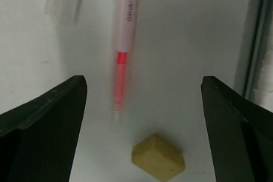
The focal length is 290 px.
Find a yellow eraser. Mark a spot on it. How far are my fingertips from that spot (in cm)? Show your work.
Where the fingertips would meet: at (142, 82), depth: about 14.9 cm
Yellow eraser: at (157, 157), depth: about 19.1 cm
Ahead = object depth - fingertip depth = 19.1 - 14.9 = 4.2 cm
Right of the fingertips: about 0.8 cm
Down from the fingertips: about 5.4 cm
Distance = sqrt(ahead^2 + right^2 + down^2) = sqrt(4.2^2 + 0.8^2 + 5.4^2) = 6.9 cm
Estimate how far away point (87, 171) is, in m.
0.213
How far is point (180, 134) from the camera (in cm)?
19.8
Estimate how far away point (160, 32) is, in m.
0.158
